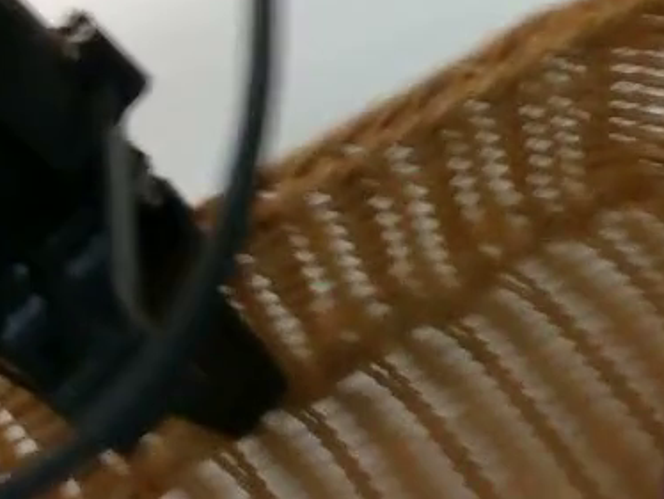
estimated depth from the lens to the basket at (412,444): 41.4 centimeters.
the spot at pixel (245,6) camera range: 58.6 centimeters.
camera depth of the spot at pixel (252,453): 41.9 centimeters.
